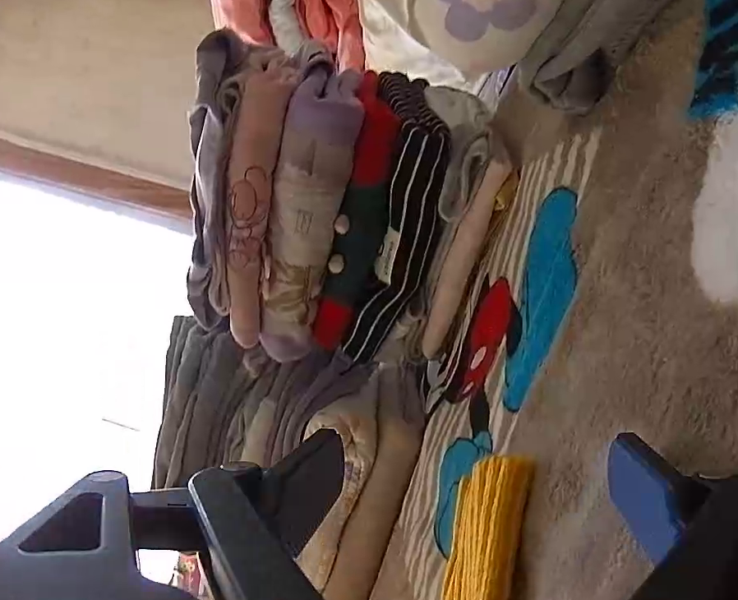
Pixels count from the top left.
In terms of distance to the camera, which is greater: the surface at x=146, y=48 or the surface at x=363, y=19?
surface at x=146, y=48

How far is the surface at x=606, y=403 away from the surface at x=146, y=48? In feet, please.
6.9

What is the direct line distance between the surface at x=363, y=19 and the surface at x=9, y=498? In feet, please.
7.3

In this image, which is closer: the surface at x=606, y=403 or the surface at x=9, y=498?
surface at x=606, y=403

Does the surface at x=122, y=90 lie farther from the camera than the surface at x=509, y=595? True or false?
True

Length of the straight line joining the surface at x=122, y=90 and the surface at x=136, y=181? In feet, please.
1.1

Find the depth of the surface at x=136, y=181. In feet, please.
6.2

